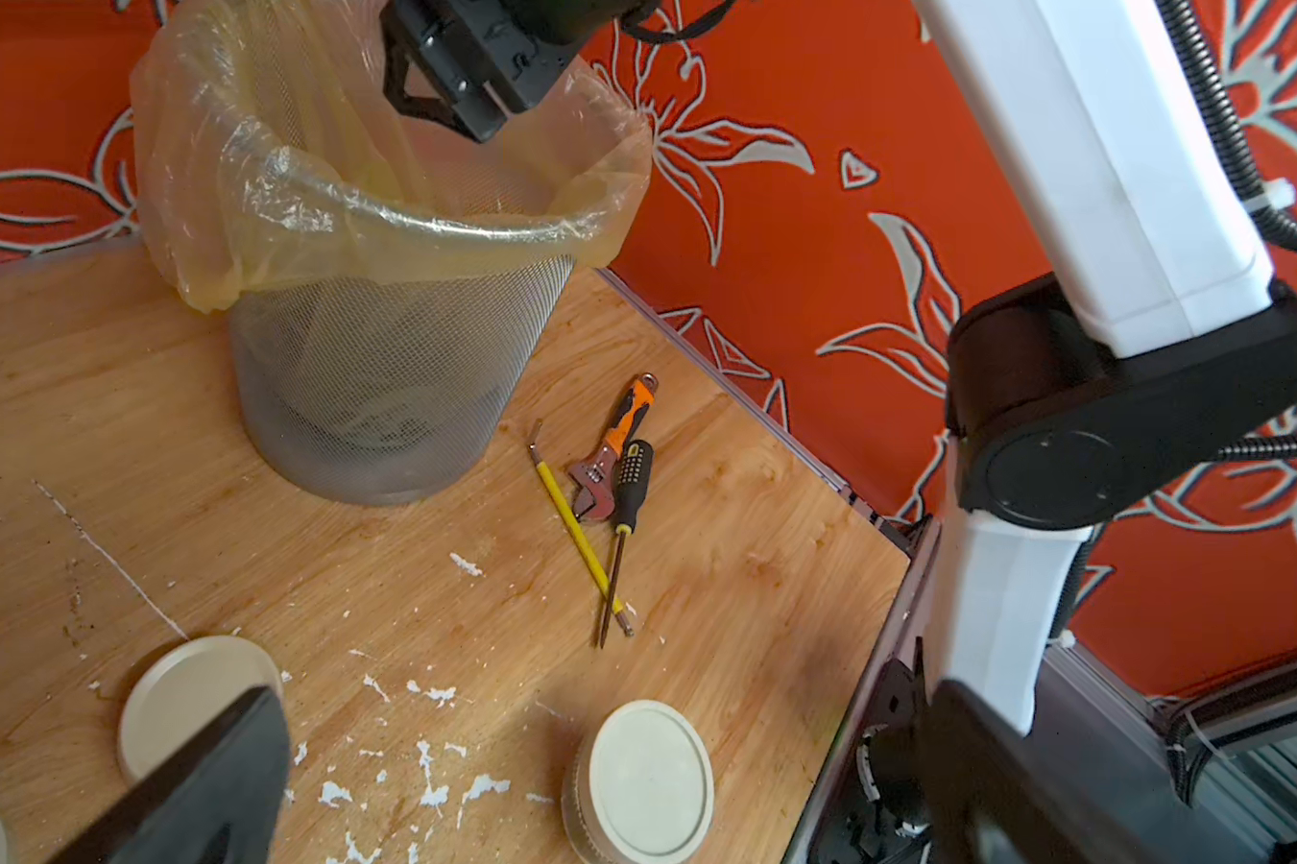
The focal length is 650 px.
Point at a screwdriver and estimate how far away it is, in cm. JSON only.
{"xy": [635, 462], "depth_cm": 61.0}
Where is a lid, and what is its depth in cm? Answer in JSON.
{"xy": [206, 670], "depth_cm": 38.7}
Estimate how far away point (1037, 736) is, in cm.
60.2
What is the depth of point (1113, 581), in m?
0.67
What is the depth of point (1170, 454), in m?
0.27
